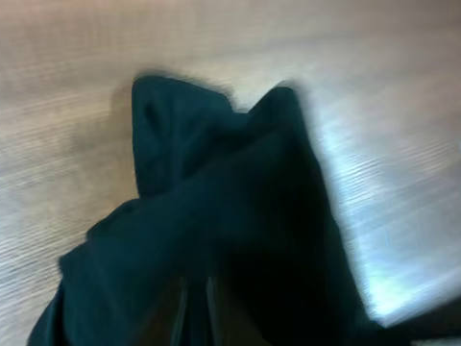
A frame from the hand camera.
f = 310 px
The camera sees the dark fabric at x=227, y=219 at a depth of 21.8 cm.
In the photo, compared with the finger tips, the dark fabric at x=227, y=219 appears higher.
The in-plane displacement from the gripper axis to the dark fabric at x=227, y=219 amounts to 1.8 cm to the right and 5.3 cm down.
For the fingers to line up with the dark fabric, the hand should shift 1.8 cm to the right.
